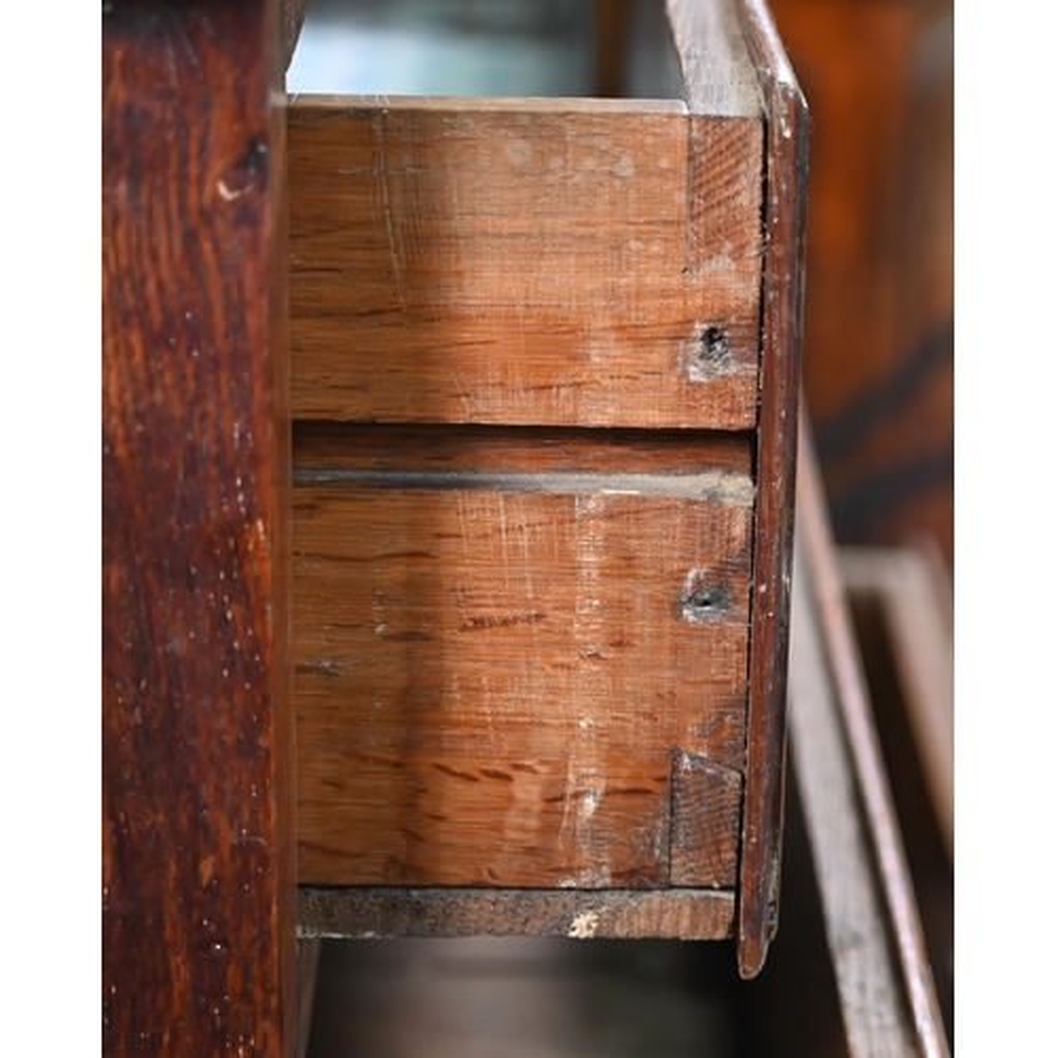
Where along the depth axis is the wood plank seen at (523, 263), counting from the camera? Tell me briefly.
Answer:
The wood plank seen at (523, 263) lies at roughly 49 cm from the camera.
